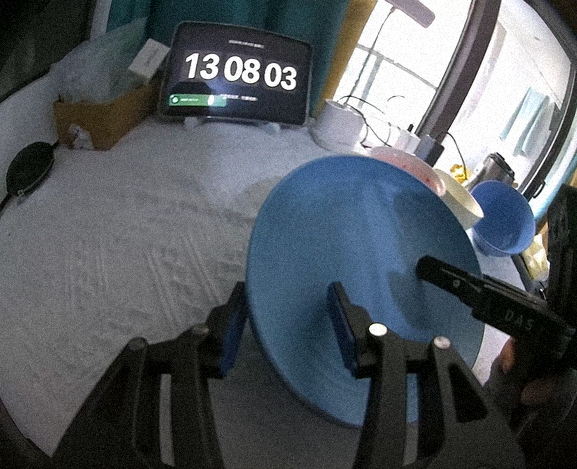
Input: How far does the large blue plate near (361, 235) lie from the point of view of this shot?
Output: 0.158 m.
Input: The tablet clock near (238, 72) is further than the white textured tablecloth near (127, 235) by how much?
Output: 0.131 m.
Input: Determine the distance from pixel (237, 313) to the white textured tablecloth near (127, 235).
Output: 0.125 m.
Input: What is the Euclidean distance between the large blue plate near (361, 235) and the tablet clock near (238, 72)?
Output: 0.309 m.
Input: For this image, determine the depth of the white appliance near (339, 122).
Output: 0.354 m.
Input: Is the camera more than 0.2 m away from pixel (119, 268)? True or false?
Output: False.
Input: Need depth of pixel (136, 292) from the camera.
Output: 0.121 m.
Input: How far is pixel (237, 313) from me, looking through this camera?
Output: 0.090 m.
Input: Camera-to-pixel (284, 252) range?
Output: 0.127 m.
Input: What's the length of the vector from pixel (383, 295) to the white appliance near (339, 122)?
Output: 0.324 m.
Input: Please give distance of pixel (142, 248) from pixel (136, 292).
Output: 0.037 m.
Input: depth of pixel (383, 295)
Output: 0.136 m.
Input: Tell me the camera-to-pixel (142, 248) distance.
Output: 0.143 m.
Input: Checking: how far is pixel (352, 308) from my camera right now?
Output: 0.093 m.
